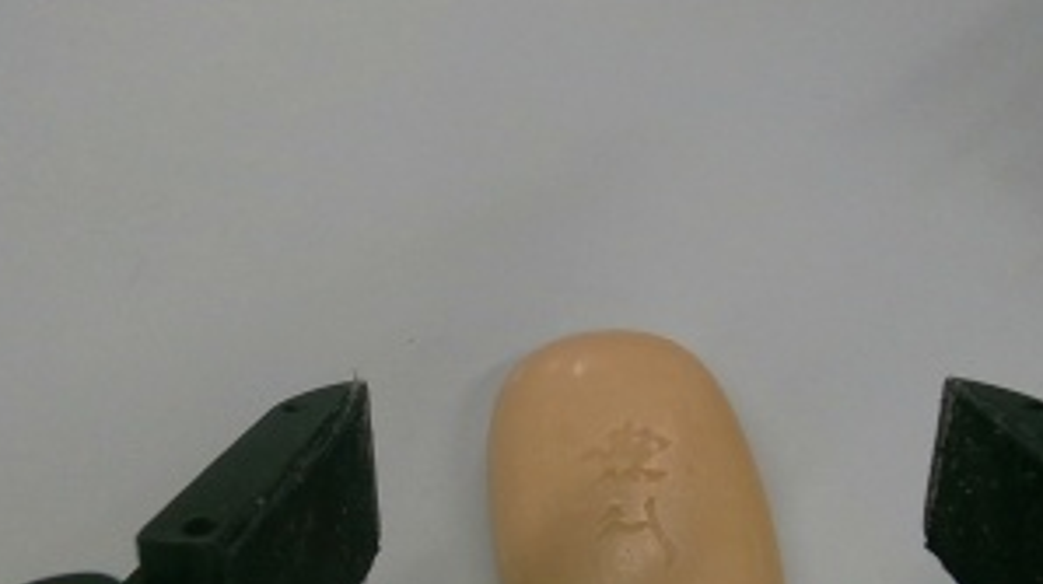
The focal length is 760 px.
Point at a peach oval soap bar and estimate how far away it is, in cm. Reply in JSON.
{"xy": [638, 540], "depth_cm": 14.5}
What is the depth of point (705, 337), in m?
0.201
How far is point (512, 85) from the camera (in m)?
0.252
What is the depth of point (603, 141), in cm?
23.9
